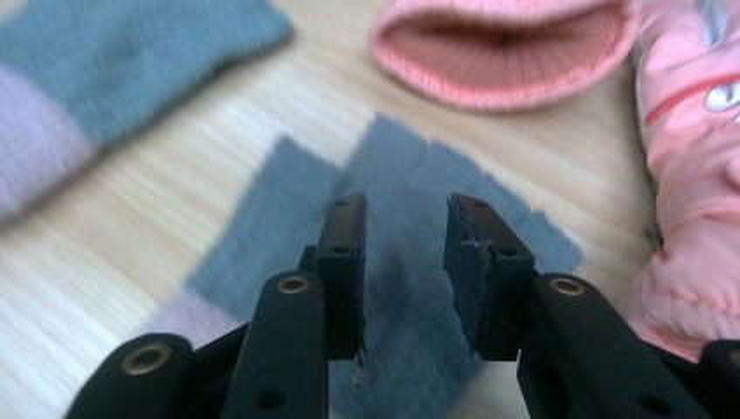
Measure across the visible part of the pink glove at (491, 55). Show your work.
Actual size ≈ 9.7 cm
Edge pixels: (376, 55), (623, 55)
Apparent size = 623 − 376 = 247 px
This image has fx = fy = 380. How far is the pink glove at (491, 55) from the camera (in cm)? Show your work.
Depth = focal length × actual size ÷ apparent size = 380 × 9.7 ÷ 247 = 14.9 cm
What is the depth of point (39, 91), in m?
0.146
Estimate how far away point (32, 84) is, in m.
0.148
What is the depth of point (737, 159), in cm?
11.7
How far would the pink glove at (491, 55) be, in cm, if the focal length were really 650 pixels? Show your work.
Depth = focal length × actual size ÷ apparent size = 650 × 9.7 ÷ 247 = 25.5 cm
